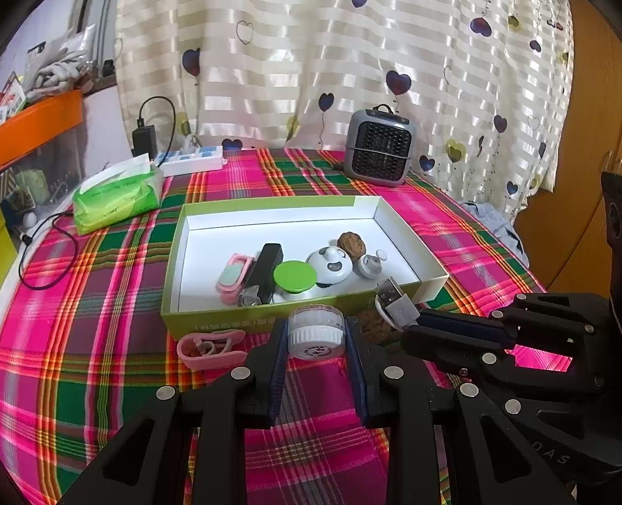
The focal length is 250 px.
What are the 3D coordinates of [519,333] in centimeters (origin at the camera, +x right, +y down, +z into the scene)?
(11.1, 4.2, 9.5)

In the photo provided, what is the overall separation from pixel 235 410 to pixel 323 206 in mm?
261

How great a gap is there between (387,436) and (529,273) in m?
0.363

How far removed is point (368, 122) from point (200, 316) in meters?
0.376

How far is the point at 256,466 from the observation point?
0.107m

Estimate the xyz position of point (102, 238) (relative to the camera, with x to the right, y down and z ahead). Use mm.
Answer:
(-266, -21, 239)

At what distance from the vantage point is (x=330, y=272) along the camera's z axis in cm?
21.9

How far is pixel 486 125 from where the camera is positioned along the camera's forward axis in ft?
1.837

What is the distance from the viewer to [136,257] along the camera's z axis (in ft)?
0.739

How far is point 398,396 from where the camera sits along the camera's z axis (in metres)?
0.065

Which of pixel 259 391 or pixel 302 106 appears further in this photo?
pixel 302 106

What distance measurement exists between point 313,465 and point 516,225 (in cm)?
110.5

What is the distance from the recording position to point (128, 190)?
265 millimetres

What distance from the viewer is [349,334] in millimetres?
103

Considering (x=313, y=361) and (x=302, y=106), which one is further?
(x=302, y=106)

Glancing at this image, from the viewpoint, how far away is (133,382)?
13.0cm

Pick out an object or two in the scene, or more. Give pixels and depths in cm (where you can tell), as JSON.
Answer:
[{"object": "pink clip", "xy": [212, 348], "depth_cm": 15.4}, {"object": "green box", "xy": [201, 322], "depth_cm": 15.5}, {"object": "walnut", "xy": [351, 244], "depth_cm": 24.3}, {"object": "plaid table", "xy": [91, 371]}, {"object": "panda toy", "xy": [330, 266], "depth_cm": 22.2}, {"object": "green disc", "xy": [295, 274], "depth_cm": 19.3}]

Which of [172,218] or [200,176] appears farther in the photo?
[200,176]
